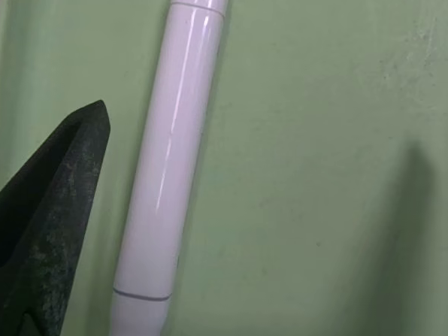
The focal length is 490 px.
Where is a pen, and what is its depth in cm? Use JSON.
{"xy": [181, 116], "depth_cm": 13.4}
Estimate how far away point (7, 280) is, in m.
0.07
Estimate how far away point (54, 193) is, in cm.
8.8
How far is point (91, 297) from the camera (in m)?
0.14
